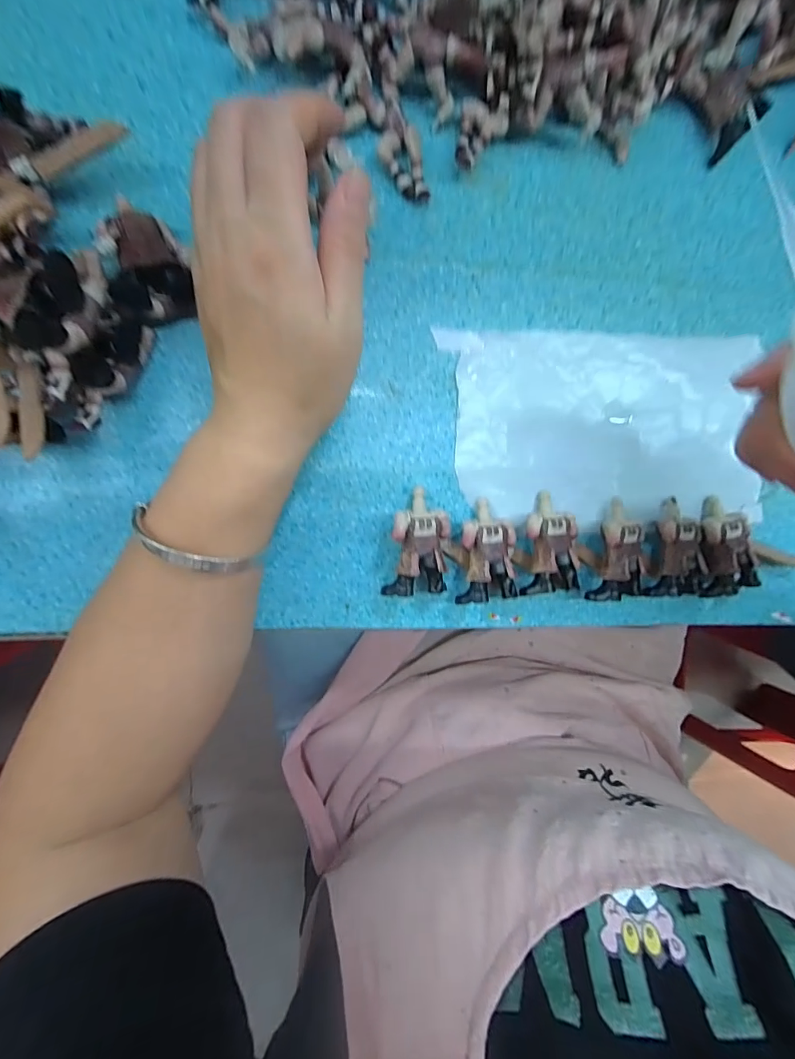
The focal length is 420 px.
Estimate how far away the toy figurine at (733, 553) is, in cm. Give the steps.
Opposite edges: (711, 496), (714, 597)
Physical size ≈ 6.3 cm
Size in the image = √((714 - 711)² + (597 - 496)²) = 101 px
Depth = focal length · physical size / size in the image = 420 · 6.3 / 101 = 26.2 cm
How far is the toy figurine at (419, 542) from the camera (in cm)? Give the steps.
Opposite edges: (422, 489), (402, 597)
Physical size ≈ 6.3 cm
Size in the image = √((422 - 402)² + (597 - 489)²) = 110 px
Depth = focal length · physical size / size in the image = 420 · 6.3 / 110 = 24.1 cm
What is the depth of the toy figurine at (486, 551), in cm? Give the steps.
Opposite edges: (483, 498), (485, 602)
Physical size ≈ 6.1 cm
Size in the image = √((485 - 483)² + (602 - 498)²) = 104 px
Depth = focal length · physical size / size in the image = 420 · 6.1 / 104 = 24.6 cm
